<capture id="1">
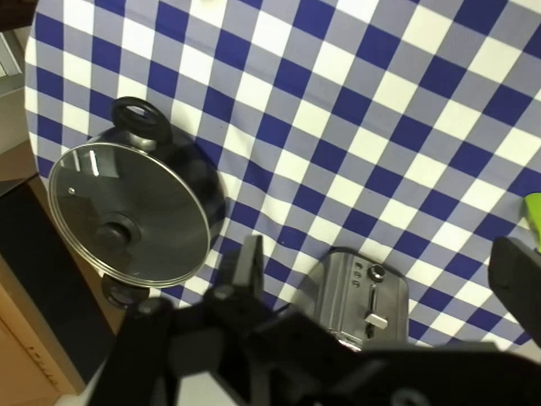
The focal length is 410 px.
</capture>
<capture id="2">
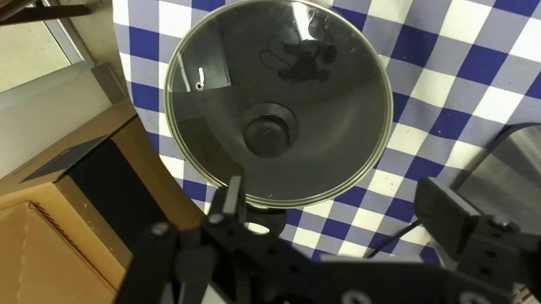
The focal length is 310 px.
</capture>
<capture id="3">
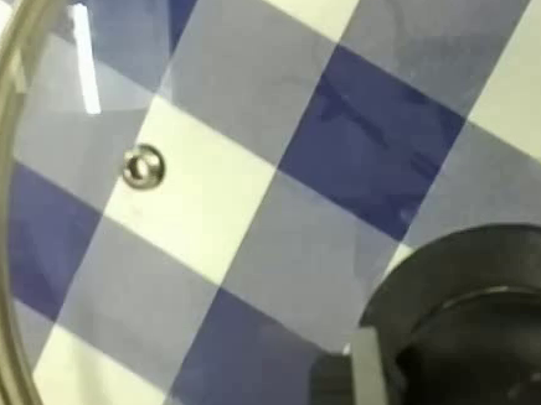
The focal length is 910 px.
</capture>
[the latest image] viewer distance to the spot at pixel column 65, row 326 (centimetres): 29.2
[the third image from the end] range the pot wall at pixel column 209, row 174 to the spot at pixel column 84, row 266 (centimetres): 67.9
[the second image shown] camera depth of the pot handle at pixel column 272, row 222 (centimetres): 41.1
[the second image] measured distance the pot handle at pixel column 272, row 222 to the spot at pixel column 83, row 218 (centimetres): 42.7
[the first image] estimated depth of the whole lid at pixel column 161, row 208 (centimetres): 56.5
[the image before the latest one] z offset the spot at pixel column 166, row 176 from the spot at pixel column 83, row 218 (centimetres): 23.8
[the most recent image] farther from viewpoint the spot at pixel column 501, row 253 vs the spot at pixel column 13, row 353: spot at pixel column 13, row 353
